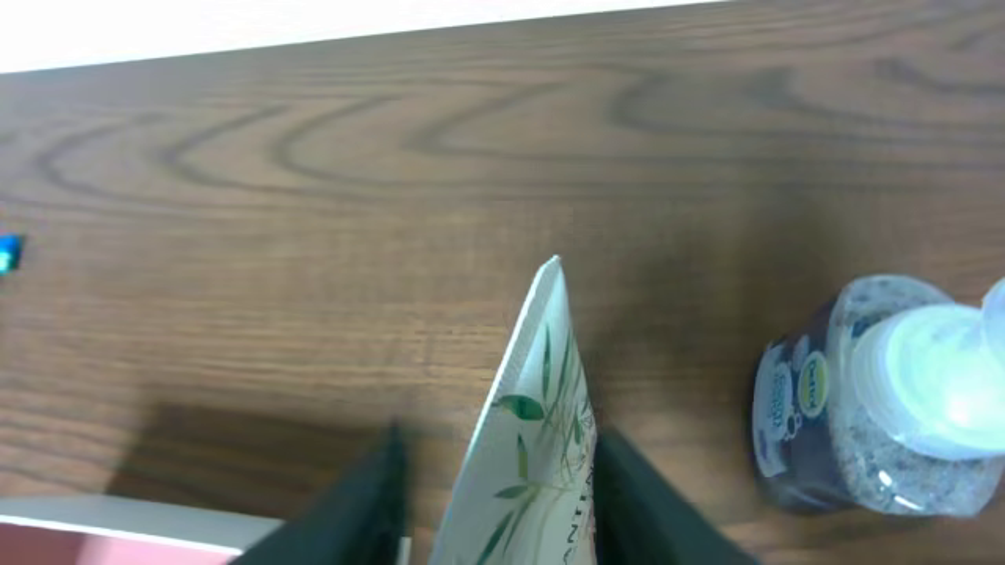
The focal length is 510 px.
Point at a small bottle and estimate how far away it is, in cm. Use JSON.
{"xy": [877, 415], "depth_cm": 14.7}
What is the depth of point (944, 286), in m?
0.263
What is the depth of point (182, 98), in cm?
39.9
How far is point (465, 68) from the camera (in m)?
0.366
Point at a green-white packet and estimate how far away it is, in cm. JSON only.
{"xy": [518, 520], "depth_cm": 8.3}
